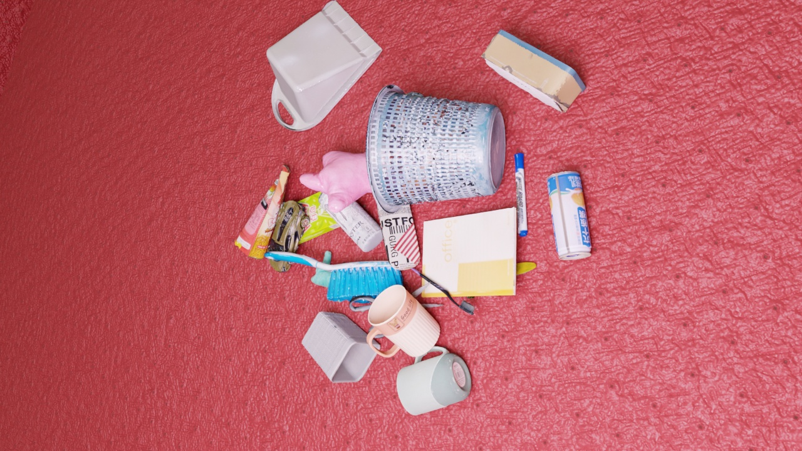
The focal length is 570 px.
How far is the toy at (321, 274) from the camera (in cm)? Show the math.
Opposite edges: (329, 250), (319, 285)
Actual span across the line of sight ≈ 7.5 cm
Span in the image = √((329 − 319)² + (285 − 250)²) = 36 px
Depth = focal length × actual span / span in the image = 570 × 7.5 / 36 = 118.8 cm
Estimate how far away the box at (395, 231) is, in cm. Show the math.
Opposite edges: (400, 206), (413, 267)
Actual span across the line of sight ≈ 11.9 cm
Span in the image = √((413 − 400)² + (267 − 206)²) = 62 px
Depth = focal length × actual span / span in the image = 570 × 11.9 / 62 = 109.4 cm
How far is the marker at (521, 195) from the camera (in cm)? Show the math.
Opposite edges: (519, 152), (522, 236)
Actual span across the line of sight ≈ 14.4 cm
Span in the image = √((522 − 519)² + (236 − 152)²) = 84 px
Depth = focal length × actual span / span in the image = 570 × 14.4 / 84 = 97.7 cm
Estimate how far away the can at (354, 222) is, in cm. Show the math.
Opposite edges: (321, 193), (374, 248)
Actual span across the line of sight ≈ 15.2 cm
Span in the image = √((374 − 321)² + (248 − 193)²) = 76 px
Depth = focal length × actual span / span in the image = 570 × 15.2 / 76 = 114.0 cm
